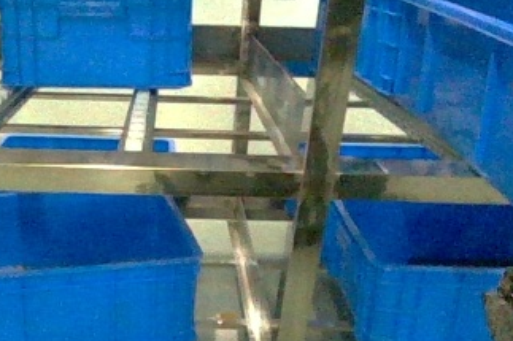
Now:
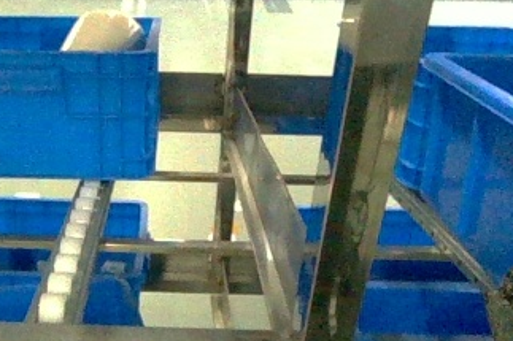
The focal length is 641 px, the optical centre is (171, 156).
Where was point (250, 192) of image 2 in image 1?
[263, 106]
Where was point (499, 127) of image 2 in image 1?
[442, 25]
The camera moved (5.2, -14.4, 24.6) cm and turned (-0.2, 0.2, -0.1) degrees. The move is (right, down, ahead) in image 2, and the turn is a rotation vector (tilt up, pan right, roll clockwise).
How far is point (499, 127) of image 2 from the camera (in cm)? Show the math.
In image 1: (442, 25)
Lens distortion: small
Corrected for the turn = (442, 25) rotated by (0.2, -0.2, 0.1) degrees = (440, 23)
Parallax in y = 23 - 127 = -104 px
Pixels from centre = 23 - 156 = -133 px
Depth = (focal length * move down - pixels from centre * move ahead) / parallax = (641 * (-14.4) - (-133) * 24.6) / (-104) = (-9230.4 - (-3271.8)) / (-104) = -5958.6 / (-104) = 57.3 cm
